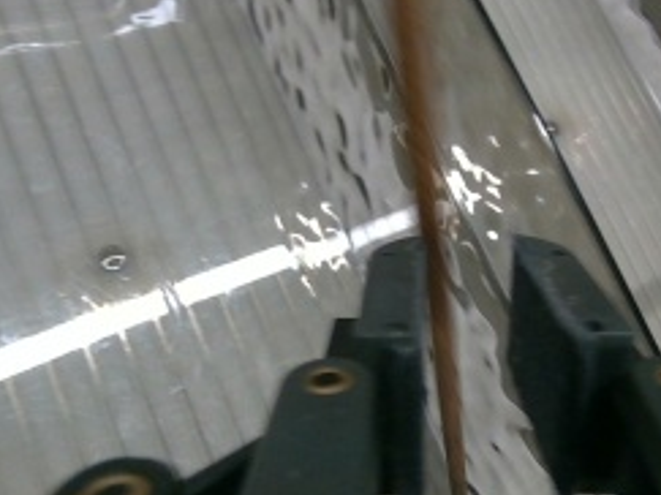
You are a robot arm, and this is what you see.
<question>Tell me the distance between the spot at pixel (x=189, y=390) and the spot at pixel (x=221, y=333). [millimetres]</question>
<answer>~20 mm.</answer>
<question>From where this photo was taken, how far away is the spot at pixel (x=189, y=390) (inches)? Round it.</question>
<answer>~7 in.</answer>
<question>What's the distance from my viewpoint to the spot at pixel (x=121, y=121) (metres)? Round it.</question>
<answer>~0.21 m.</answer>
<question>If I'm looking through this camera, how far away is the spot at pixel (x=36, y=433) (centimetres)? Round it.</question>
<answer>~18 cm.</answer>
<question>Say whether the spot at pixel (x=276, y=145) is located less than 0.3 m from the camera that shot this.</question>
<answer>Yes.</answer>
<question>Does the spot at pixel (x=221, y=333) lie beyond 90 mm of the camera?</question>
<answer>Yes.</answer>
